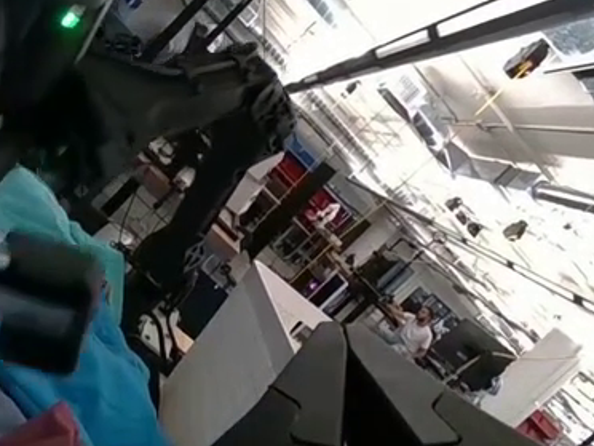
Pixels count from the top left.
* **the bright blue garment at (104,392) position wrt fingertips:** 157 millimetres to the left; 190 millimetres down; 259 millimetres forward
